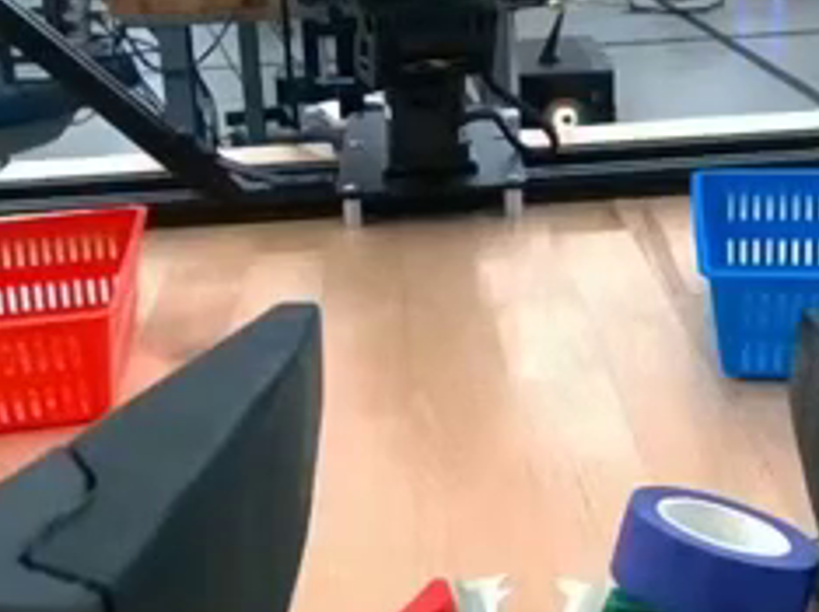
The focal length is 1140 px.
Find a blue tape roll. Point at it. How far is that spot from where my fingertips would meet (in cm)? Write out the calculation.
Where the fingertips would meet: at (571, 361), depth ≈ 10.9 cm
Blue tape roll: at (719, 564), depth ≈ 33.6 cm
Ahead = object depth - fingertip depth = 33.6 - 10.9 = 22.7 cm
Right of the fingertips ≈ 6.6 cm
Down from the fingertips ≈ 9.9 cm
Total distance = sqrt(ahead^2 + right^2 + down^2) = sqrt(22.7^2 + 6.6^2 + 9.9^2) = 25.6 cm
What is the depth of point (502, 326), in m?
0.588
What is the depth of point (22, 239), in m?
0.619
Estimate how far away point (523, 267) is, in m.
0.666
